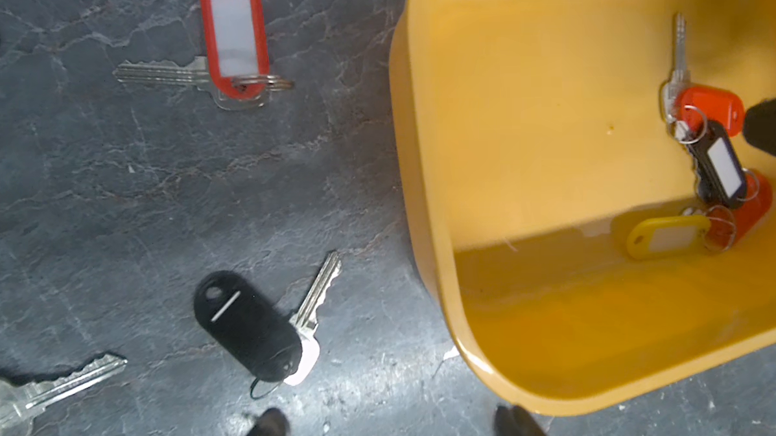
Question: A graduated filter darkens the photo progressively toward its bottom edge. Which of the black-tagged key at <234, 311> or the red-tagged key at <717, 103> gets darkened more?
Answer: the black-tagged key

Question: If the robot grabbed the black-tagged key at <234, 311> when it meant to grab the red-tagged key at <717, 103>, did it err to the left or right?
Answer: left

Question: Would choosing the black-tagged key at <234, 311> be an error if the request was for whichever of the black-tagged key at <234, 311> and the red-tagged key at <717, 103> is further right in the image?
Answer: yes

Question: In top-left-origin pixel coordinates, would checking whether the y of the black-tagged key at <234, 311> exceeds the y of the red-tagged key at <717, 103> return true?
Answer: yes

